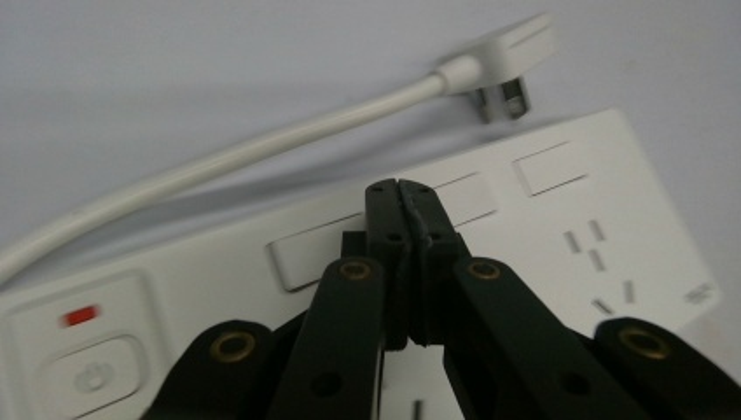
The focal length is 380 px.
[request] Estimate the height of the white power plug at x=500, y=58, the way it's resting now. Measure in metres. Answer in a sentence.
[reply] The white power plug at x=500, y=58 stands 0.036 m high.
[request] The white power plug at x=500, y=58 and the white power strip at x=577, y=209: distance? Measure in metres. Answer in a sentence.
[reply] From the white power plug at x=500, y=58 to the white power strip at x=577, y=209 it is 0.060 m.
